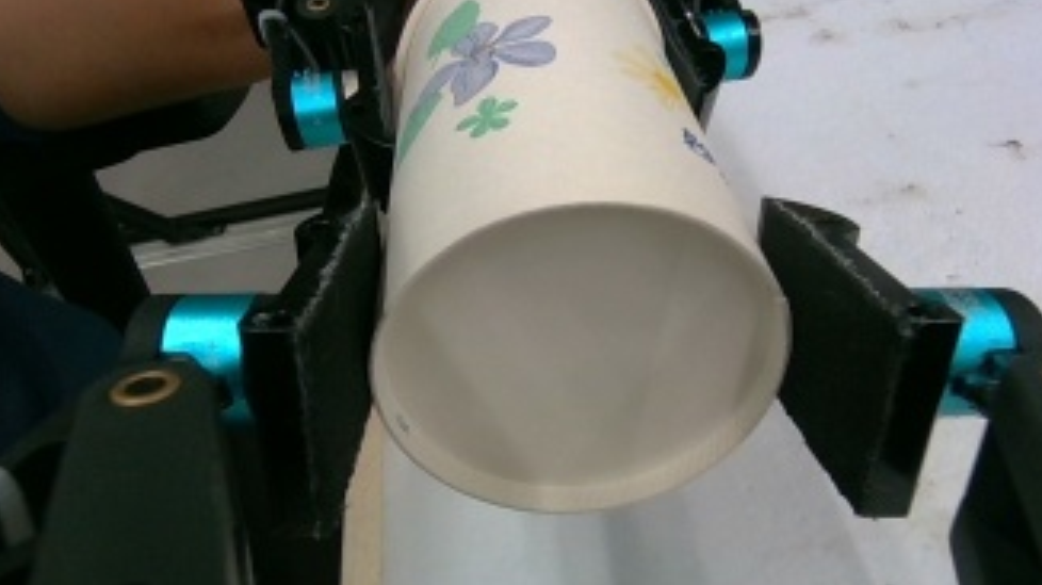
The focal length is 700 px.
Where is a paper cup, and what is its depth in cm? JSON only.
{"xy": [583, 343], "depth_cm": 8.1}
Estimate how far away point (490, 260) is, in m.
0.07
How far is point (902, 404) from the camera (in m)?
0.07
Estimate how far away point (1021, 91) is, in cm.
30.1
